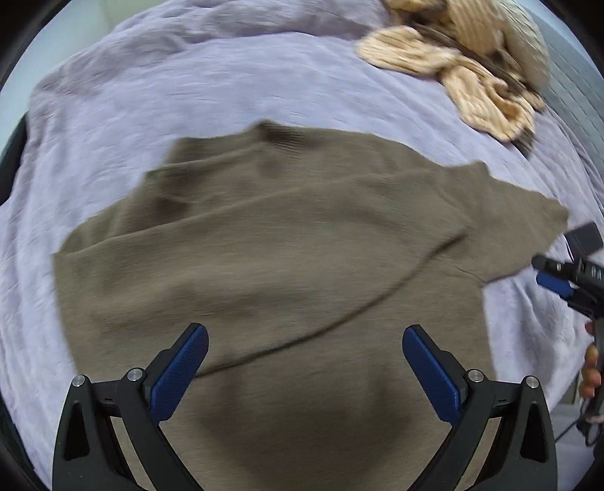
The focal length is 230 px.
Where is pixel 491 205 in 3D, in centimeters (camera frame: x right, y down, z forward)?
(22.3, -6.2, 20.4)

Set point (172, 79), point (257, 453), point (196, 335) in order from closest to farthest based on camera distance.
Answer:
1. point (196, 335)
2. point (257, 453)
3. point (172, 79)

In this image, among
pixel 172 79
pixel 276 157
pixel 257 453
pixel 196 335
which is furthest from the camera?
pixel 172 79

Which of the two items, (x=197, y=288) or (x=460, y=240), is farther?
(x=460, y=240)

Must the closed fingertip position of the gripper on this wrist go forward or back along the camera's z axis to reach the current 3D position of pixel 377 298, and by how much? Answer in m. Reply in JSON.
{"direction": "forward", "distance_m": 0.034}

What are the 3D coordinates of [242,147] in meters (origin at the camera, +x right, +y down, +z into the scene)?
(-0.056, -0.101, 0.189)

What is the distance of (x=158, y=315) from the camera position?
0.133 metres

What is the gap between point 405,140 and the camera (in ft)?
0.745

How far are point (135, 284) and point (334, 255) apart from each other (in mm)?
148

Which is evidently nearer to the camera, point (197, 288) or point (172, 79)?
point (197, 288)

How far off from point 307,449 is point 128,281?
0.583 feet

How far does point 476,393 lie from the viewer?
52 millimetres

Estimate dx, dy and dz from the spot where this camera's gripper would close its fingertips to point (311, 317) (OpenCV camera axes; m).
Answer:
(0.006, 0.007, 0.026)

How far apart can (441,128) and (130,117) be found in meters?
0.425

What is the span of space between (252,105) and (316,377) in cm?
27.1

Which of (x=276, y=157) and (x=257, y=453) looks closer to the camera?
(x=257, y=453)

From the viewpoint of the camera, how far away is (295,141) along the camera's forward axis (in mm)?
191

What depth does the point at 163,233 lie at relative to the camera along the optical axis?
0.485ft

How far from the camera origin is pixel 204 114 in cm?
20.6

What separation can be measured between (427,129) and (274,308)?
0.288 meters

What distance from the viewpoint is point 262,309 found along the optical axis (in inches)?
6.06

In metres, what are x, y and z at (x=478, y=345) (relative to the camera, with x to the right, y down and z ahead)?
(0.164, 0.083, 0.160)

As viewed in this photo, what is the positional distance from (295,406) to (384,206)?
6.75 inches

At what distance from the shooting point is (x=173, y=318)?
13.5 cm

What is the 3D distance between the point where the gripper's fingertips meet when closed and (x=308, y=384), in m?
0.053

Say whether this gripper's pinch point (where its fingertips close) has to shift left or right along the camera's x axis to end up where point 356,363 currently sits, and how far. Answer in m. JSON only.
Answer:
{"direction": "right", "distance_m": 0.038}

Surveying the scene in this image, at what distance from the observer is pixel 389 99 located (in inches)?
9.92
